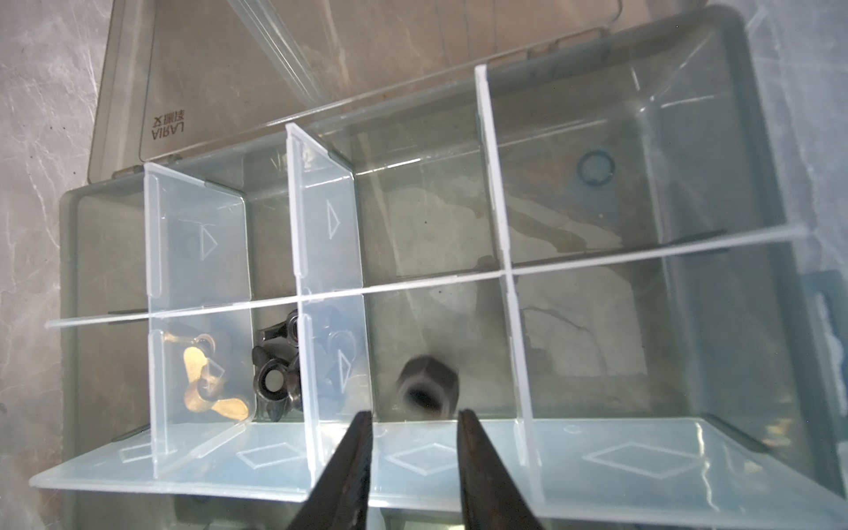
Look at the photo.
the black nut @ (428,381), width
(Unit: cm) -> Looks like 3.0 cm.
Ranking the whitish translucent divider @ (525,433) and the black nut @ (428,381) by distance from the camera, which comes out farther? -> That would be the black nut.
